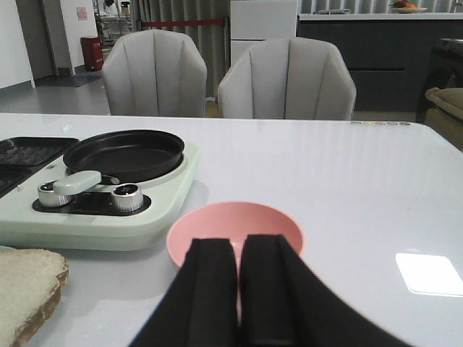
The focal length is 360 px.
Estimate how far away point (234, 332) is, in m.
0.075
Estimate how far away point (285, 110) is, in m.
1.336
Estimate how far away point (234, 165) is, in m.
0.640
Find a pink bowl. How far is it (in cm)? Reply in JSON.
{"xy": [227, 220], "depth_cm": 40.0}
